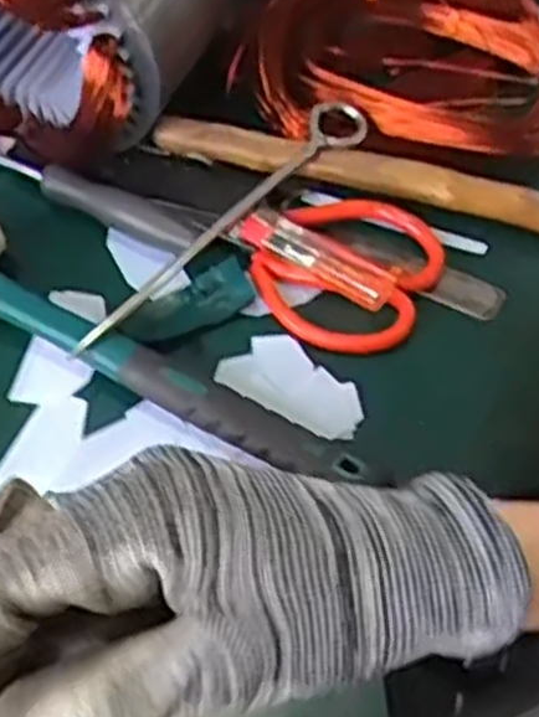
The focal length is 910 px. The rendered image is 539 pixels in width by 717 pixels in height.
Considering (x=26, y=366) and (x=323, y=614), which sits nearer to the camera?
(x=323, y=614)

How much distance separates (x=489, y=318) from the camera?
0.486 m

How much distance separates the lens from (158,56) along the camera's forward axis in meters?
0.491

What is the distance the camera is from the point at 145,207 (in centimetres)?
51.4

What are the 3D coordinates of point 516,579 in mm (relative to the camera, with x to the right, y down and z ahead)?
(63, 56, 222)

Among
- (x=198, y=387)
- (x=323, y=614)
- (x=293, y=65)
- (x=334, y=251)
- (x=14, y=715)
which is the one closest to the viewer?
(x=14, y=715)

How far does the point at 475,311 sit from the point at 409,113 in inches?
5.12

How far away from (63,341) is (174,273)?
0.076m

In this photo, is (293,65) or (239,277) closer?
(239,277)

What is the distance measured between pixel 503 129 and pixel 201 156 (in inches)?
6.85

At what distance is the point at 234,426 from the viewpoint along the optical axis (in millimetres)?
428

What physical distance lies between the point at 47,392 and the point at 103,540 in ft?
0.916

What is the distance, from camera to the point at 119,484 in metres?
0.209

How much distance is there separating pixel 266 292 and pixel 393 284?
6.7 cm

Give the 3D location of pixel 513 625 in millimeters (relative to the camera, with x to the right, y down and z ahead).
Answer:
(63, 69, 225)

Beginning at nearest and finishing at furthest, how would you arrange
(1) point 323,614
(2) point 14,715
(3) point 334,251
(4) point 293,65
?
1. (2) point 14,715
2. (1) point 323,614
3. (3) point 334,251
4. (4) point 293,65

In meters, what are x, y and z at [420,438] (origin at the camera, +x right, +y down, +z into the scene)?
(0.076, 0.040, 0.451)

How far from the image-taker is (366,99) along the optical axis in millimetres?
544

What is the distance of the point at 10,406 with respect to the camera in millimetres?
466

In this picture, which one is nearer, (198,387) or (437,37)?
(198,387)

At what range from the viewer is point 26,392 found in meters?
0.470

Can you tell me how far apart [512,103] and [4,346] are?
31.1cm

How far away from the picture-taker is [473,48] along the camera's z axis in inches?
21.76
